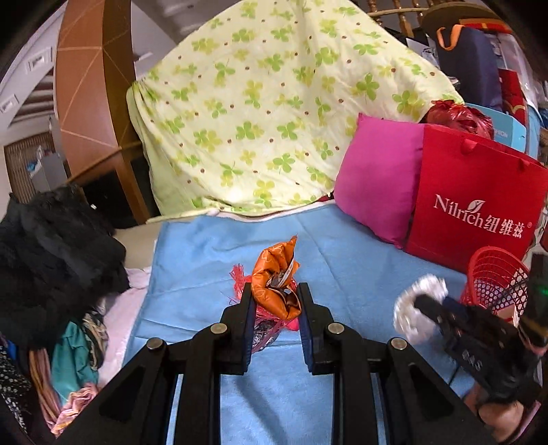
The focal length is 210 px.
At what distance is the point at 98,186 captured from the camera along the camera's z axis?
0.740 m

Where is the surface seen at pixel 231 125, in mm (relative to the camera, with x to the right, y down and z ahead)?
(-194, -508, 873)

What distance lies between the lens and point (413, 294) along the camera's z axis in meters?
0.167

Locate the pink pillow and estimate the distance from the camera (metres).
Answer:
[377, 178], 0.512 metres

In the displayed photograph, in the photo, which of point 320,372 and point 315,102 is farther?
point 315,102

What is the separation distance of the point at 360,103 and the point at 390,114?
0.433 ft

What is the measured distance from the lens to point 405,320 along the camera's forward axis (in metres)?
0.169

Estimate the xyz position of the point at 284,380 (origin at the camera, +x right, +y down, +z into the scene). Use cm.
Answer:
(1.9, 24.2, 28.8)

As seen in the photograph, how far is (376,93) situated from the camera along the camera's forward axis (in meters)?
0.550

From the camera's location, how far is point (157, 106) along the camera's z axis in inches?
30.29

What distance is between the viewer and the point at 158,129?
2.540 feet

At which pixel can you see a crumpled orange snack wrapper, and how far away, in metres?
[276,284], 0.110 metres

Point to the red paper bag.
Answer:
(476,202)

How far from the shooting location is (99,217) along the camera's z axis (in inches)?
27.20

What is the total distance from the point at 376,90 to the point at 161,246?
0.924 m

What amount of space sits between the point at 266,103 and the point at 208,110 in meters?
0.276

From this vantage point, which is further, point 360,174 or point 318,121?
point 318,121

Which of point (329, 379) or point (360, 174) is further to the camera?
point (360, 174)

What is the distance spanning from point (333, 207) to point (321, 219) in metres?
0.108

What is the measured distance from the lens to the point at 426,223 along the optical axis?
388mm

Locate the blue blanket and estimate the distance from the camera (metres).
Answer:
[343,260], 0.507 metres
